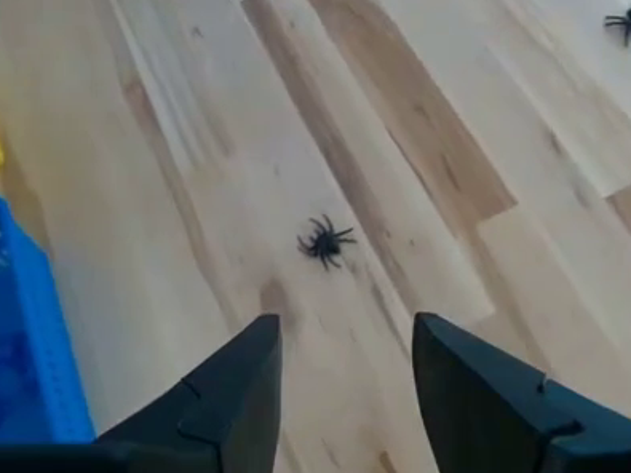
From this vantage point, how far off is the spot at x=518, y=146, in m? around 0.320 m
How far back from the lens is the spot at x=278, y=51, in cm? around 36.3 cm
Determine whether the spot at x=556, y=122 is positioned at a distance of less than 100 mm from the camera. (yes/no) no
